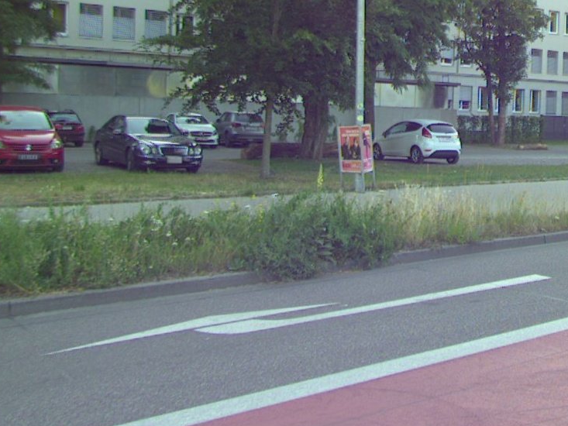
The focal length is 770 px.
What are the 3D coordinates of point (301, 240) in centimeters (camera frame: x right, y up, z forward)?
(21, -28, 835)

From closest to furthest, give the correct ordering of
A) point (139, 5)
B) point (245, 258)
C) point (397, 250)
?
point (245, 258) < point (397, 250) < point (139, 5)

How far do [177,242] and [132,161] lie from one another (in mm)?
12083

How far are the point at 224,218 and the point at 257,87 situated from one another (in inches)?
318

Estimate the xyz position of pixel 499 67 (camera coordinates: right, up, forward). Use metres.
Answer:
(12.12, 7.83, 41.80)

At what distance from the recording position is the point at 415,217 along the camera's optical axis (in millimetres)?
9493

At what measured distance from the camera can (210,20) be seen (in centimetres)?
1821

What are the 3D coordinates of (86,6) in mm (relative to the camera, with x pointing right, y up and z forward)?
(-10998, 11280, 45049)

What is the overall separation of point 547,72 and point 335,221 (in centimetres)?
5604

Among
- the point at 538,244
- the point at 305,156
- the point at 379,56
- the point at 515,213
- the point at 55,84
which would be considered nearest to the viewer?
the point at 538,244

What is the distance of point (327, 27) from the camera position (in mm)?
17481

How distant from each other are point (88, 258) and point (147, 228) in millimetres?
752

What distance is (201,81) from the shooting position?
17.0 m

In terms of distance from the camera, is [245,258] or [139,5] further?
[139,5]

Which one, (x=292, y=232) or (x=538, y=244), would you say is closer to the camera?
(x=292, y=232)

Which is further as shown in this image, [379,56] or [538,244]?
[379,56]

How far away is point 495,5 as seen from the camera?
40.5 m

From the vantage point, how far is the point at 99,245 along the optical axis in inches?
304

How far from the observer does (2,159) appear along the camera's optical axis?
19254 mm

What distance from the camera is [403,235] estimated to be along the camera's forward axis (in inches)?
366

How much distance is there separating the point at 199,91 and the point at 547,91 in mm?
48361

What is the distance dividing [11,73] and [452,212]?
2602cm

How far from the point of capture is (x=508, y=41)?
42.7m
